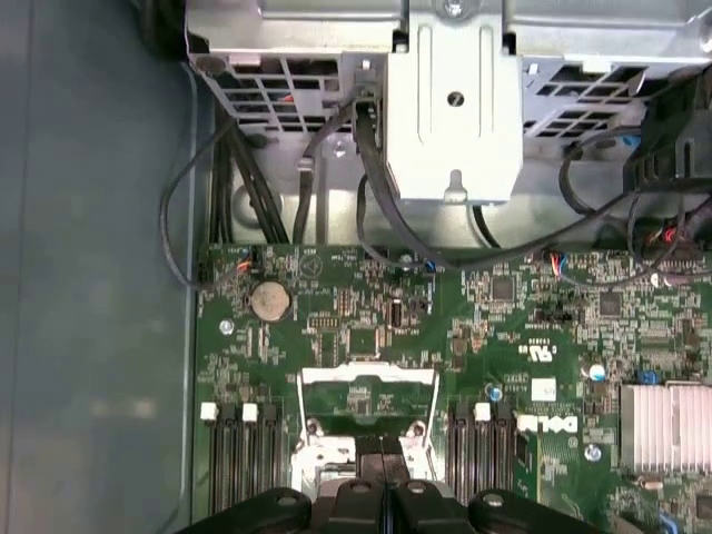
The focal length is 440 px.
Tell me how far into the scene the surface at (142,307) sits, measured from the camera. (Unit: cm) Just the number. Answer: 18.3
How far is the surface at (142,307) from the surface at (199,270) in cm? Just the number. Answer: 4.8
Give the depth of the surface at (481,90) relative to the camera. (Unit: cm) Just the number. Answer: 15.5
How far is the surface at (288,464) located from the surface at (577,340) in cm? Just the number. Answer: 16.6
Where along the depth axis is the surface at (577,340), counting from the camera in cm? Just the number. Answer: 23.3
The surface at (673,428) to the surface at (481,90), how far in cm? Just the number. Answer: 19.9
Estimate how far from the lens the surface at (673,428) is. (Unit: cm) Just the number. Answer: 22.3
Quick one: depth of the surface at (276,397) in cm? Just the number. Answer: 23.2
